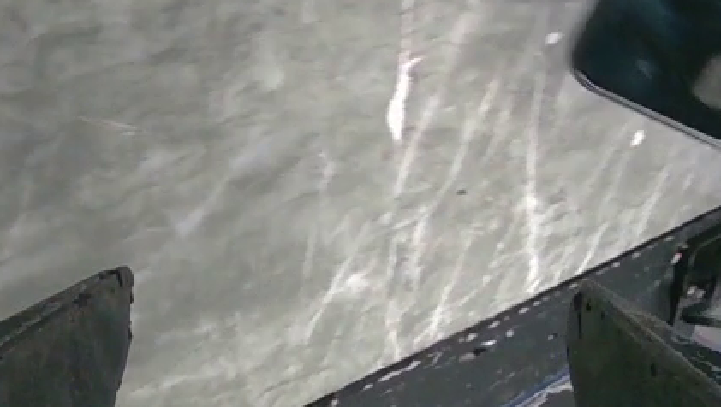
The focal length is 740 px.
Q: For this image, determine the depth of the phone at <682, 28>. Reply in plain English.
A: The camera's distance to the phone at <682, 28> comes out to 220 millimeters.
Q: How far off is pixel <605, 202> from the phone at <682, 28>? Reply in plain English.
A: Going straight from the phone at <682, 28> to pixel <605, 202> covers 178 millimeters.
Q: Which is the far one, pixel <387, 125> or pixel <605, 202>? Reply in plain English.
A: For pixel <387, 125> versus pixel <605, 202>, the deeper object is pixel <605, 202>.
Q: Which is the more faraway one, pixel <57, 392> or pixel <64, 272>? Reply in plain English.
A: As for pixel <57, 392> and pixel <64, 272>, the farther away is pixel <64, 272>.
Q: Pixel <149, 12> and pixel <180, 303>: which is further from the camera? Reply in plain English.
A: When pixel <149, 12> and pixel <180, 303> are compared by camera distance, the farther is pixel <180, 303>.
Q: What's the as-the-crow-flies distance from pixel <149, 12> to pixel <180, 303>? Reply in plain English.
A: Between pixel <149, 12> and pixel <180, 303>, the distance is 91 millimeters.
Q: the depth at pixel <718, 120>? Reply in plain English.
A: In camera coordinates, pixel <718, 120> has a depth of 230 millimeters.
